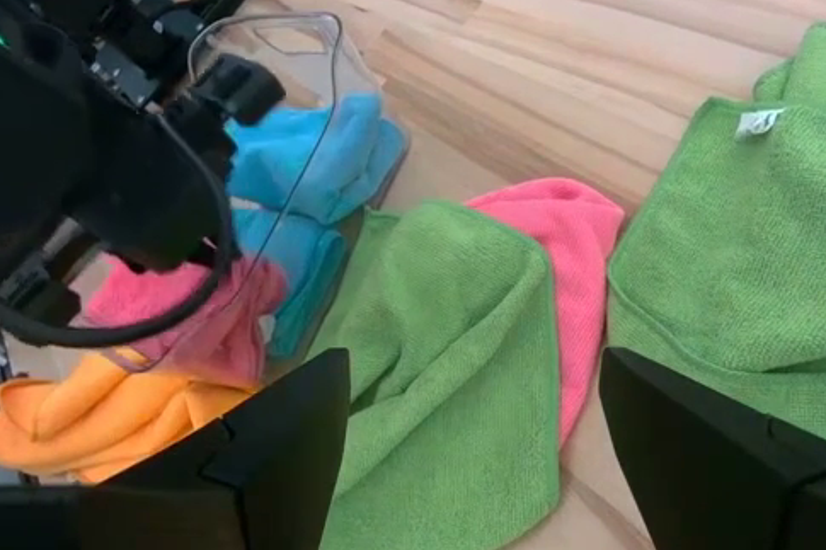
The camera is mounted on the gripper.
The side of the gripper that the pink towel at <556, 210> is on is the right.
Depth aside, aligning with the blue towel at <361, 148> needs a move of 59 millimeters left and 2 millimeters up.
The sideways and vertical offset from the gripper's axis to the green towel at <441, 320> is 4 millimeters left and 78 millimeters down.
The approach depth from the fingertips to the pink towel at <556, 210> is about 204 millimeters.
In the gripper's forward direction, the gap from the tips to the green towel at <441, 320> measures 186 millimeters.
